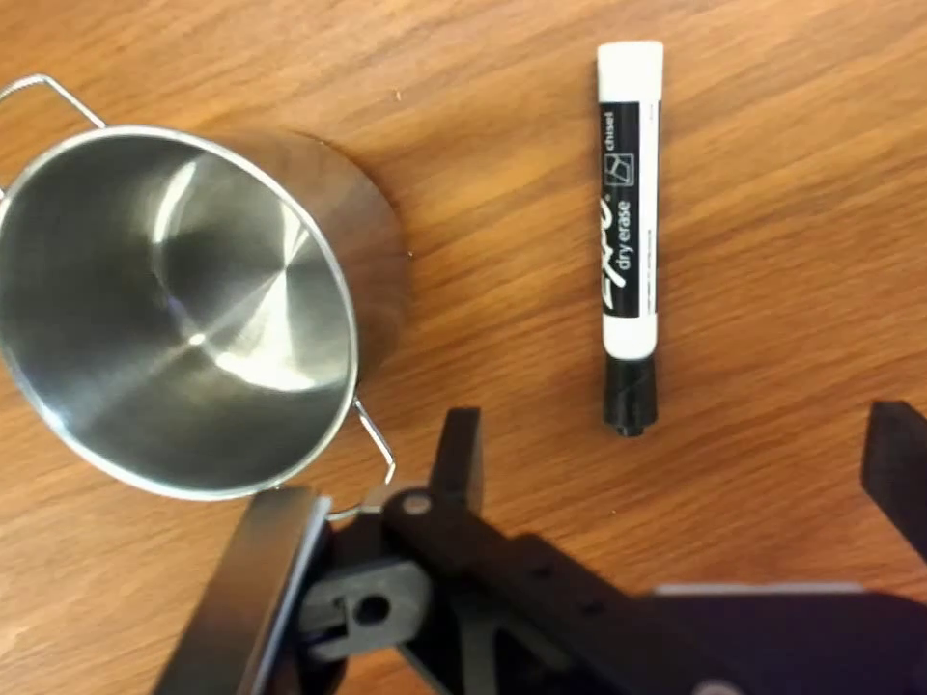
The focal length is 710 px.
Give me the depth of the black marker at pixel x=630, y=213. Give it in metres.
0.221m

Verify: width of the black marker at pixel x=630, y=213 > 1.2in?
No

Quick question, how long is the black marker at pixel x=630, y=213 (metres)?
0.129m

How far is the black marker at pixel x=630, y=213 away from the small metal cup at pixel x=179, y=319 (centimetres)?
16.0cm

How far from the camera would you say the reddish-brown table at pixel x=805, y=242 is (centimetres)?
23.3cm

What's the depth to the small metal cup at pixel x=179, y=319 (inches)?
9.7in

